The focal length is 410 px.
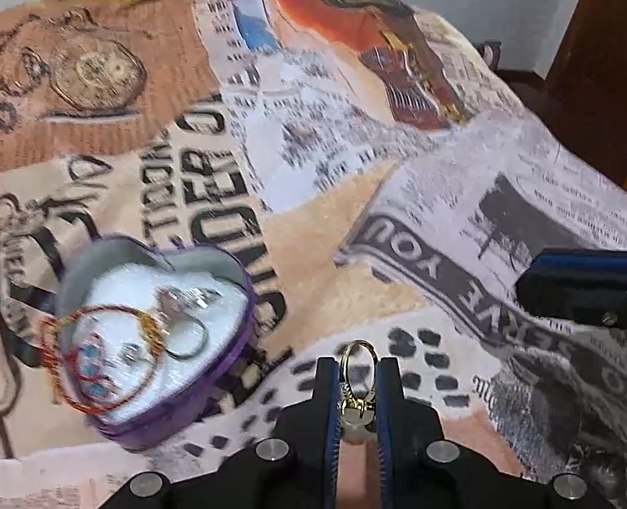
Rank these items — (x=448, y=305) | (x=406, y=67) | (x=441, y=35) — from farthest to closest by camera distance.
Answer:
(x=441, y=35), (x=406, y=67), (x=448, y=305)

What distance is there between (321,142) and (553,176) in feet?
0.616

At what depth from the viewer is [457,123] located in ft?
1.174

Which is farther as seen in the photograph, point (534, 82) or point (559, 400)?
point (534, 82)

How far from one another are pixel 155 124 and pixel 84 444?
0.356 metres

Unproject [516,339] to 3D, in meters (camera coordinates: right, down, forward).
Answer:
(0.092, 0.039, 0.170)

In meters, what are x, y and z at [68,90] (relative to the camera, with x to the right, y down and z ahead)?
(-0.285, -0.187, 0.383)

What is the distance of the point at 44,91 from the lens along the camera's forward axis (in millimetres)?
362

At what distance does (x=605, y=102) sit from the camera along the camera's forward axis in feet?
4.773

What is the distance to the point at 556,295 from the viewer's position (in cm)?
12.2

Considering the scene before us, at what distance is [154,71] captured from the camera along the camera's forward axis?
46.4cm

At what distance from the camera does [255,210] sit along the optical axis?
0.253 metres

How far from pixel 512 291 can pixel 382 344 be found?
84 mm

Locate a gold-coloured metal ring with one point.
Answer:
[358,366]

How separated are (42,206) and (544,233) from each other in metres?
0.380

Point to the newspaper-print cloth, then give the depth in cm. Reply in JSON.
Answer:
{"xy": [427, 212], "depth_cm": 21.7}

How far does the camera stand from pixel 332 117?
34.6 cm

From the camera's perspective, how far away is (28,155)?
345 mm

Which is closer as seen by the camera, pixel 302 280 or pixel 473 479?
pixel 473 479
